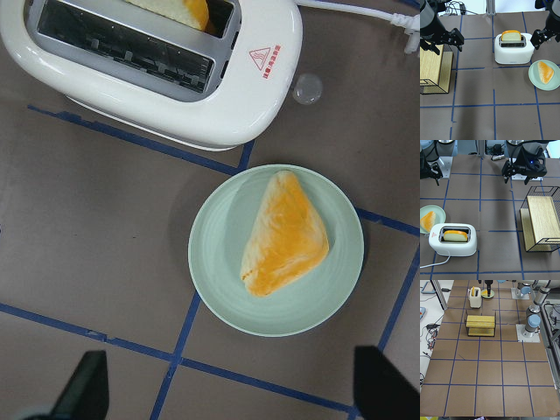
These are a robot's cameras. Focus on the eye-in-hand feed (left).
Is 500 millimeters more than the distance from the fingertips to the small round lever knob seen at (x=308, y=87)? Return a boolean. True
